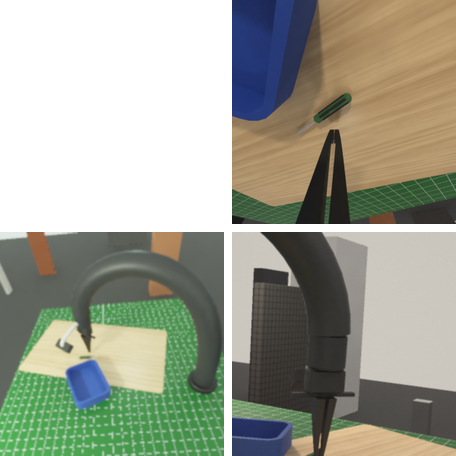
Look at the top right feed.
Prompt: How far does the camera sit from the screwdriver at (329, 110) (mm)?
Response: Relative to the camera, the screwdriver at (329, 110) sits at a depth of 107 millimetres.

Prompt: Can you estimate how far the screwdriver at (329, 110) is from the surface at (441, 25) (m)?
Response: Measured in 3D, the distance from the surface at (441, 25) to the screwdriver at (329, 110) is 0.116 metres.

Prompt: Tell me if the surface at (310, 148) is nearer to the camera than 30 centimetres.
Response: yes

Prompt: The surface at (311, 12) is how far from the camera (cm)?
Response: Looking through the camera, the surface at (311, 12) is about 7.1 centimetres away.

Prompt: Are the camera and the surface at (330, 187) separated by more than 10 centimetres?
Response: yes

